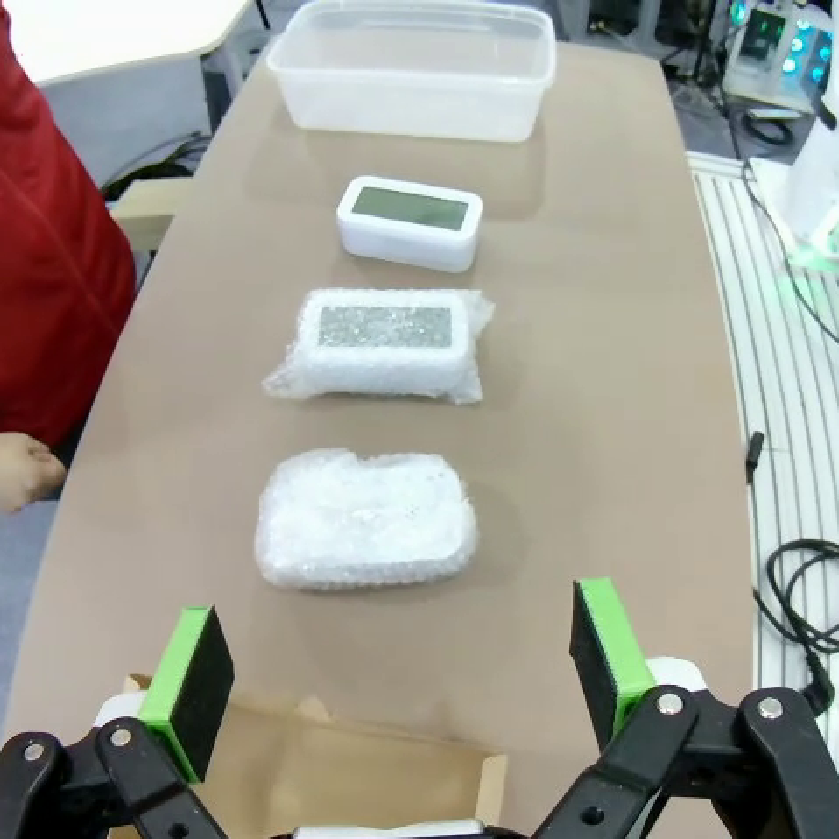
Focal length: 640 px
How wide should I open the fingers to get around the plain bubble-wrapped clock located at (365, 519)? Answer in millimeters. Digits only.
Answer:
90
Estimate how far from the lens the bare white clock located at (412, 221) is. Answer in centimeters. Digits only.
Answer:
58.3
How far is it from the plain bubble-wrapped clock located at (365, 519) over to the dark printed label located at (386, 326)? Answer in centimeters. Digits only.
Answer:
16.8
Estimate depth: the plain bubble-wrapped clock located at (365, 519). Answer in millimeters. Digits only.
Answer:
435
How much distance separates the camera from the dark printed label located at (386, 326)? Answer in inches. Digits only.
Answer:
20.3
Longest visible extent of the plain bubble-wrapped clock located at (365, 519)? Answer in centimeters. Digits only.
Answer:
15.2
